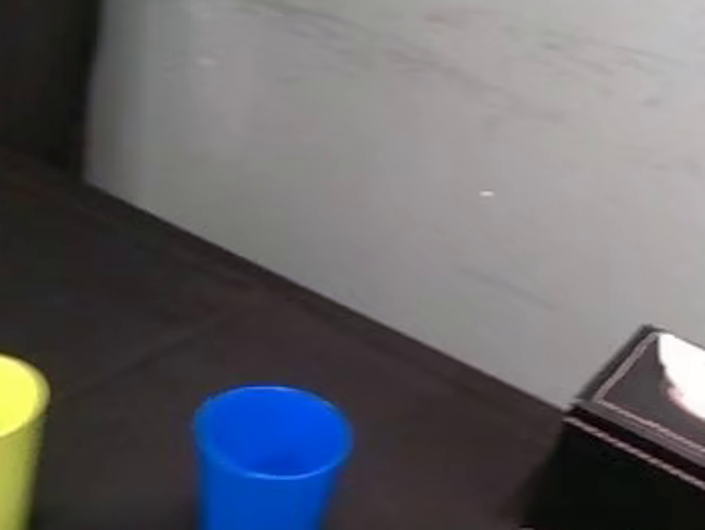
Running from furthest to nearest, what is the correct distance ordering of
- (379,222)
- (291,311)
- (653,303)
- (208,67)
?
1. (208,67)
2. (379,222)
3. (653,303)
4. (291,311)

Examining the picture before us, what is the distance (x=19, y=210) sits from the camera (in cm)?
67.9

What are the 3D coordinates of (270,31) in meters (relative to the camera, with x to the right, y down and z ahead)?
(-0.091, -0.266, 0.933)

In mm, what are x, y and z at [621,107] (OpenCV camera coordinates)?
(248, -145, 723)

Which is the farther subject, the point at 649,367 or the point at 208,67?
the point at 208,67

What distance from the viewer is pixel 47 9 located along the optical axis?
909 millimetres

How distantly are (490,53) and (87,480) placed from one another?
0.56 metres

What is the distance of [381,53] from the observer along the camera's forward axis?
2.812 ft

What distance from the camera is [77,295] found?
57.2cm

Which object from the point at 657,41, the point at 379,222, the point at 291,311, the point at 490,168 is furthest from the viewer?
the point at 379,222

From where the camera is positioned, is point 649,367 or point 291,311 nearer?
point 649,367

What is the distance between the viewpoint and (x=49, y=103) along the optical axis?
3.094 ft

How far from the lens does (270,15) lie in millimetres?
928

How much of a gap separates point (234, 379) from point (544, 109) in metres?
0.43

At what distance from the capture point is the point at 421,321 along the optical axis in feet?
2.98

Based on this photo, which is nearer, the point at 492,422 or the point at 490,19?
the point at 492,422

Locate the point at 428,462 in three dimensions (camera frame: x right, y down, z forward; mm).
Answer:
(45, 118, 466)

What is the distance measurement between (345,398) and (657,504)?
0.21m

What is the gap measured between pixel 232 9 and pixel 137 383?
598 mm

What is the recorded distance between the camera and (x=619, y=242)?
29.64 inches

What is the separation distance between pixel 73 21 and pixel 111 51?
177 mm

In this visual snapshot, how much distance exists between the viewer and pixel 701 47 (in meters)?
0.67

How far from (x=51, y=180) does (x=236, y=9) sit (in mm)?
333
